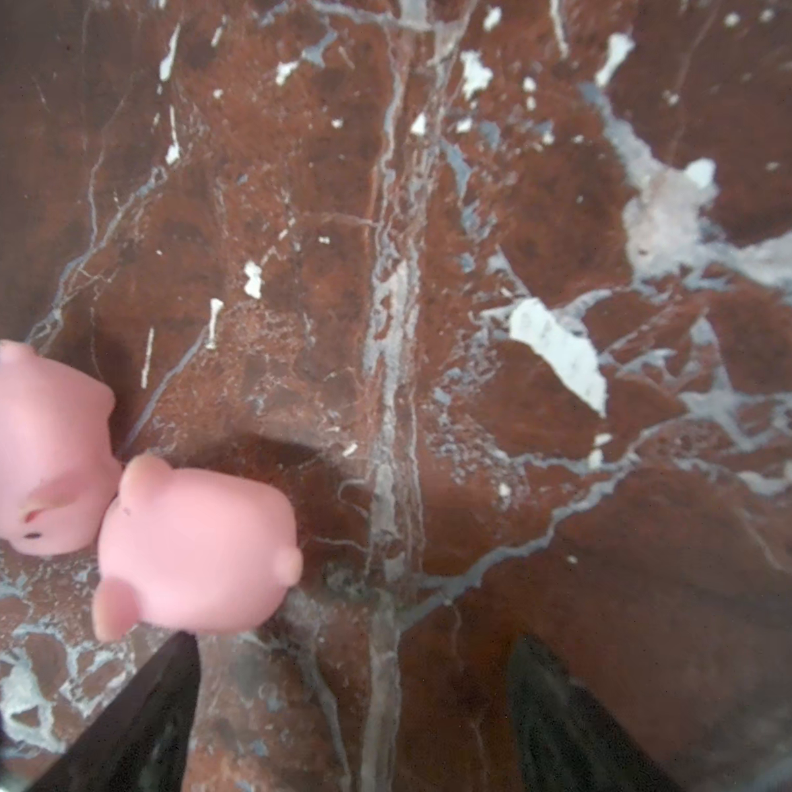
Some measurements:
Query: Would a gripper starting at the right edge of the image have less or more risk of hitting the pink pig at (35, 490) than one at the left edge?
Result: less
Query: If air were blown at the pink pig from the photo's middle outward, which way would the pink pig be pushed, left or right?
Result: left
